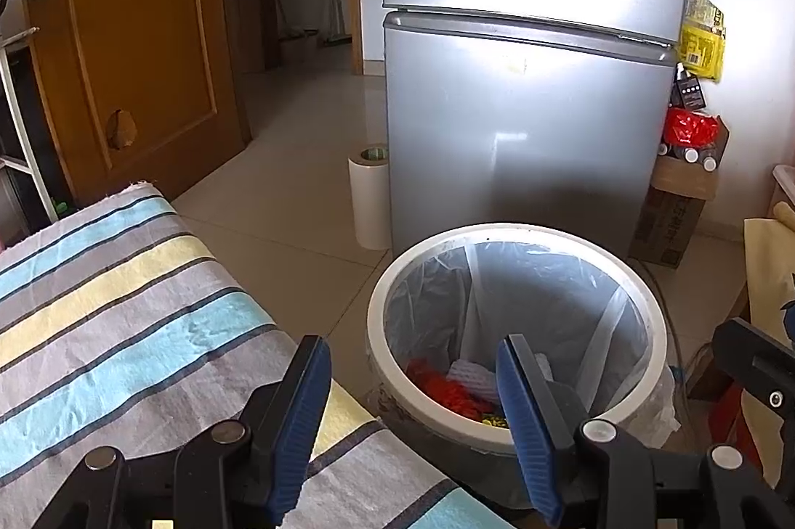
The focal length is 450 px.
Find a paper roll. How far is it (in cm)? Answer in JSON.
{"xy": [371, 162], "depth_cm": 104.4}
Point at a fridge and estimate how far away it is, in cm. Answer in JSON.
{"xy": [561, 136], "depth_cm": 67.8}
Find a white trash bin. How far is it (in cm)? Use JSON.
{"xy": [472, 286], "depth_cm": 44.9}
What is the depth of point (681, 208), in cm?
98.3
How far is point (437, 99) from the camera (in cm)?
72.7
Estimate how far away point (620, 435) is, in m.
0.072
